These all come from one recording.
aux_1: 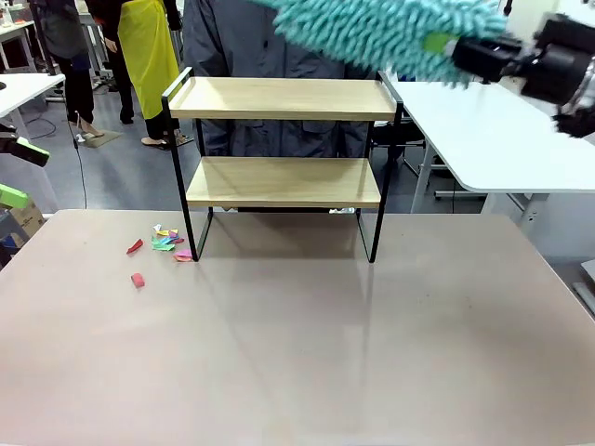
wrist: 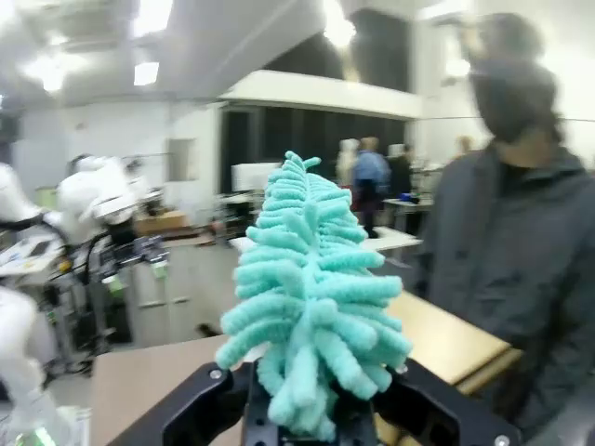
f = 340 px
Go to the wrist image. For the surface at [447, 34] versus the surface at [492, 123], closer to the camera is the surface at [492, 123].
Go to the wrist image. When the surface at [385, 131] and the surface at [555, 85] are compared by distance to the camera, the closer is the surface at [555, 85].
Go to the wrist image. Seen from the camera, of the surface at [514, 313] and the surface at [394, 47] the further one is the surface at [394, 47].
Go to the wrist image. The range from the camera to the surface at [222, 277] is 3.99 m.
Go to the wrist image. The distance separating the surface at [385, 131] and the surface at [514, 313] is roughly 7.96 m.
